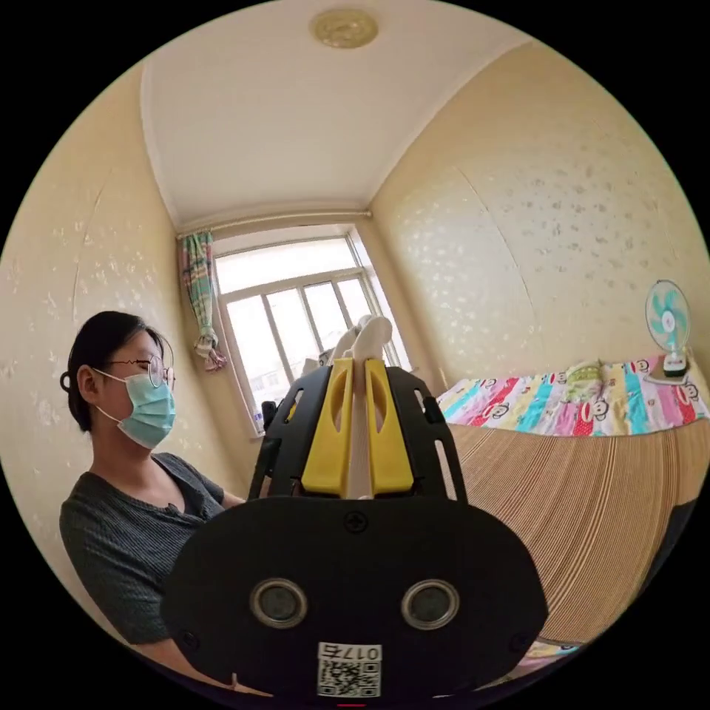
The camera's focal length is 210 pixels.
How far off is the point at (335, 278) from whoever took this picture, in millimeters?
Somewhere near 2343 millimeters.
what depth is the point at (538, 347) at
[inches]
I'd say 48.5 inches.
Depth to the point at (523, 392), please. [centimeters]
Looks like 116.3 centimeters.
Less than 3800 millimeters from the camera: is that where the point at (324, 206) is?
Yes
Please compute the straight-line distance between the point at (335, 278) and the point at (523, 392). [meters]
Looks like 2.194 meters.
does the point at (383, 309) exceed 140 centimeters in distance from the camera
Yes
